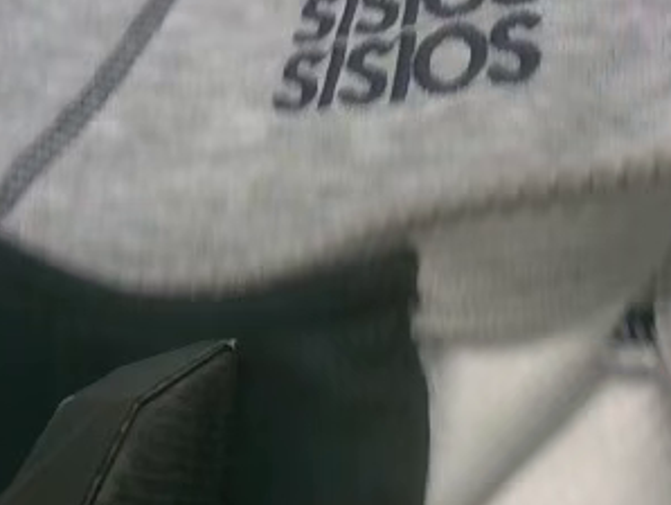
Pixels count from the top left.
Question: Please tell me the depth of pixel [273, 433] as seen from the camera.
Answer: About 99 mm from the camera.

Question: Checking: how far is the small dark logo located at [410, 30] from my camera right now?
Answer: 127 mm from the camera.

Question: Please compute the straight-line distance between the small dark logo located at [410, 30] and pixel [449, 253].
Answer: It's about 38 mm.

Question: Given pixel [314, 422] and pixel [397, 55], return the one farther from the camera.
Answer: Pixel [397, 55] is the more distant one.

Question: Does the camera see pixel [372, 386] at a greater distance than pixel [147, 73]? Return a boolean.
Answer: False

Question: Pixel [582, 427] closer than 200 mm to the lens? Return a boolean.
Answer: True

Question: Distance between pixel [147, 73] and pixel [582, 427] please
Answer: Approximately 86 mm.

